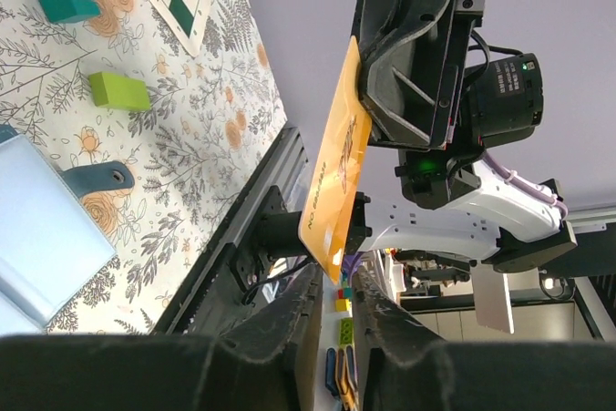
Please say distance from gripper finger tip until the orange card. Tell me briefly.

It measures 3.4 centimetres.

